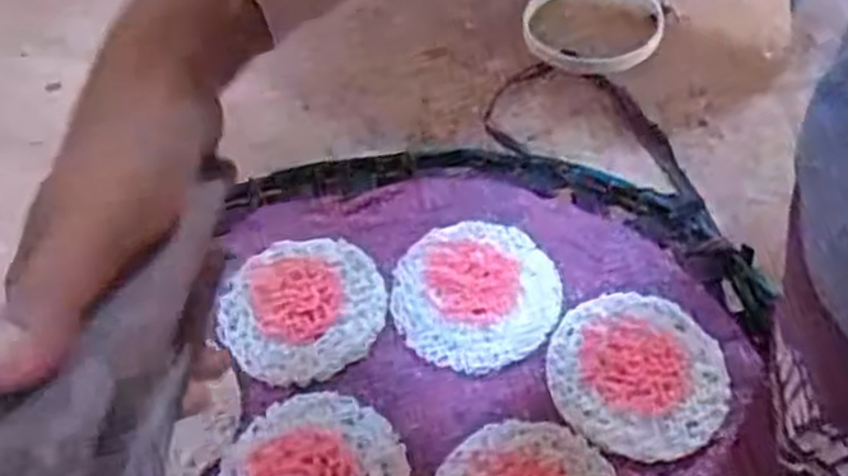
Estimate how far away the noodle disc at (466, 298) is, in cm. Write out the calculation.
Edges: (390, 297), (563, 297)
Real size ≈ 8.6 cm
Size in the image = 563 − 390 = 173 px
Focal length ≈ 910 px
Distance = focal length × real size / size in the image = 910 × 8.6 / 173 = 45.2 cm
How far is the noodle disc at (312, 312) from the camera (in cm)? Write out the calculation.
Edges: (216, 312), (387, 312)
Real size ≈ 8.5 cm
Size in the image = 387 − 216 = 171 px
Distance = focal length × real size / size in the image = 910 × 8.5 / 171 = 45.2 cm
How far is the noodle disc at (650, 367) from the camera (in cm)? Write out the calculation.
Edges: (545, 375), (730, 375)
Real size ≈ 8.5 cm
Size in the image = 730 − 545 = 185 px
Distance = focal length × real size / size in the image = 910 × 8.5 / 185 = 41.8 cm
